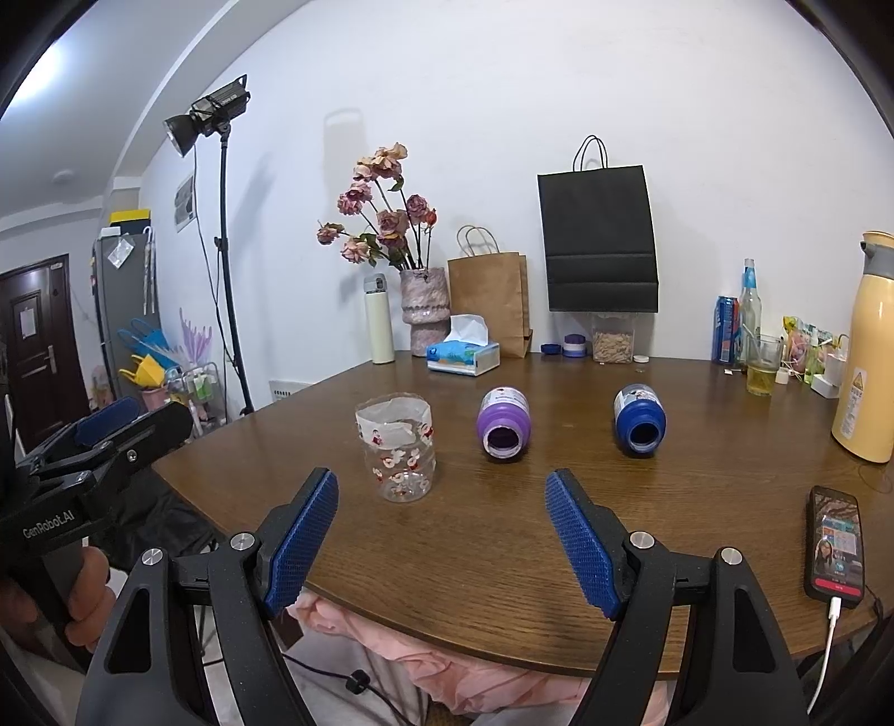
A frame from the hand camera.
Query: Is this statement false or true: the cup located at (395, 429) is not to the left of the blue bottle located at (641, 422)?
(a) true
(b) false
Result: (b) false
Query: If a vertical line is drawn on the image halfway between the cup located at (395, 429) and the blue bottle located at (641, 422), is the cup located at (395, 429) to its left or right?
(a) right
(b) left
Result: (b) left
